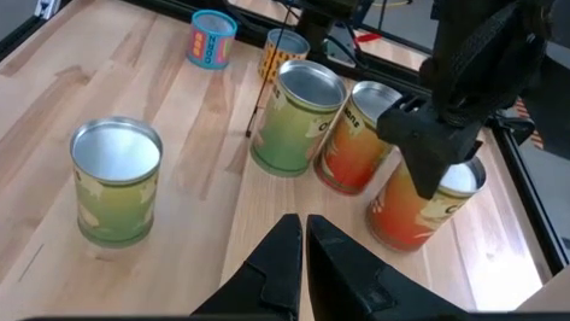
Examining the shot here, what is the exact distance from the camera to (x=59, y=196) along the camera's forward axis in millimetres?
357

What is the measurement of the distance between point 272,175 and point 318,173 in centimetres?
5.1

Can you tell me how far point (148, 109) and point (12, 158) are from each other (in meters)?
0.15

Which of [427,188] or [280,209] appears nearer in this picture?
[427,188]

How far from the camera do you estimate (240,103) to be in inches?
20.99

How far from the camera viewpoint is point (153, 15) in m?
0.61

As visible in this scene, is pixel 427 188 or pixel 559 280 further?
pixel 559 280

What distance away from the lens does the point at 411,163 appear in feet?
1.00

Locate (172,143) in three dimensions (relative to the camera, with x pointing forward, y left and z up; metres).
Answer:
(0.446, 0.129, 0.020)

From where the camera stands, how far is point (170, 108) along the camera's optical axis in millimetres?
484

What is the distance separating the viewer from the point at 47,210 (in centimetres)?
34.4

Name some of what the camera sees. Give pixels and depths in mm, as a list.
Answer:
- orange can (419, 205): 355 mm

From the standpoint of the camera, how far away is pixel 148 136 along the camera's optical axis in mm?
317

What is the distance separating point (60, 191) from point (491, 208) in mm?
539

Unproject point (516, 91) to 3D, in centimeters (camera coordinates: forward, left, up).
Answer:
(26.1, -15.1, 4.5)

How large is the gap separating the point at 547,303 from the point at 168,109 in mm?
459

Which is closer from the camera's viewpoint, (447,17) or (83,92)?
(447,17)

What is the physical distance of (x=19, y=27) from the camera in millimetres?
494
